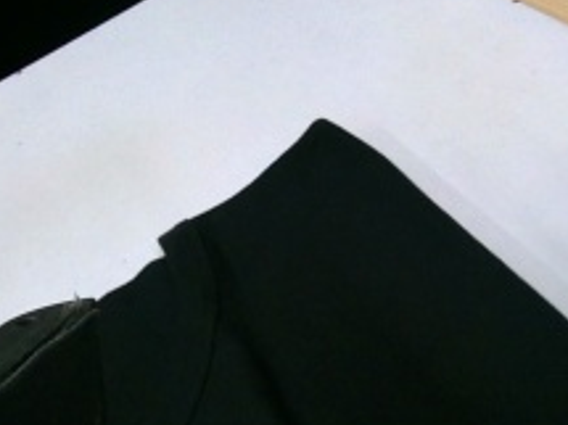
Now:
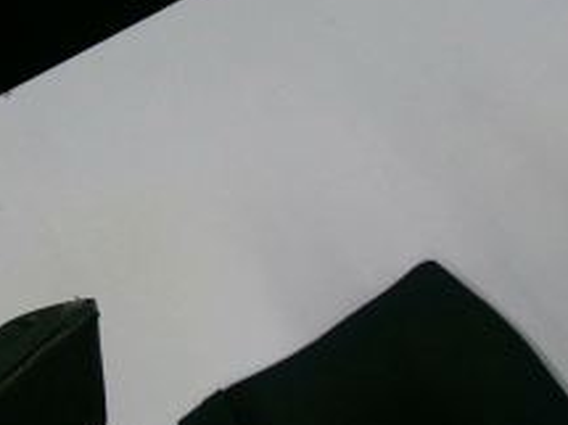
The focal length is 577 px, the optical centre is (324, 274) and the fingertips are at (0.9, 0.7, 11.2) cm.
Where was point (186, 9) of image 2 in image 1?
[151, 1]
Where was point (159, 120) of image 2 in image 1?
[135, 74]
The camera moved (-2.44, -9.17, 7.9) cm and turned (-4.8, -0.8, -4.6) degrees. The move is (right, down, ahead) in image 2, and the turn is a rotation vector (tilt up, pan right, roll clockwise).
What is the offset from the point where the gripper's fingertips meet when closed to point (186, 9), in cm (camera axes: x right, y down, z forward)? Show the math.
Same point in image 1: (151, 1)
Lens distortion: small
Corrected for the turn = (151, 1) rotated by (4.8, 0.8, 4.6) degrees = (177, -73)
Shift in y = -73 - 9 = -82 px
Pixels from centre = -73 - 274 = -347 px
Depth = (focal length * move down - pixels from centre * move ahead) / shift = (577 * (-9.17) - (-347) * 7.9) / (-82) = (-5291.09 - (-2741.3)) / (-82) = -2549.79 / (-82) = 31.1 cm
Right of the camera = (x - centre x) * depth / focal length = (186 - 324) * 31.1 / 577 = -7.4 cm
Down from the camera = (y - centre y) * depth / focal length = (9 - 274) * 31.1 / 577 = -14.3 cm
Offset = (right, down, depth) - fingertips = (-7.4, -14.3, 31.1) - (0.9, 0.7, 11.2) = (-8.3, -15.0, 19.9) cm
Is that point where the fingertips would close? no
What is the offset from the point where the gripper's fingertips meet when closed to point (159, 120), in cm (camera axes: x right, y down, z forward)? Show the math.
Same point in image 1: (135, 74)
Lens distortion: small
Corrected for the turn = (135, 74) rotated by (4.8, 0.8, 4.6) degrees = (157, 4)
Shift in y = 4 - 120 = -116 px
Pixels from centre = 4 - 274 = -270 px
Depth = (focal length * move down - pixels from centre * move ahead) / shift = (577 * (-9.17) - (-270) * 7.9) / (-116) = (-5291.09 - (-2133)) / (-116) = -3158.09 / (-116) = 27.2 cm
Right of the camera = (x - centre x) * depth / focal length = (159 - 324) * 27.2 / 577 = -7.8 cm
Down from the camera = (y - centre y) * depth / focal length = (120 - 274) * 27.2 / 577 = -7.3 cm
Offset = (right, down, depth) - fingertips = (-7.8, -7.3, 27.2) - (0.9, 0.7, 11.2) = (-8.7, -8.0, 16.0) cm
Is that point where the fingertips would close? no
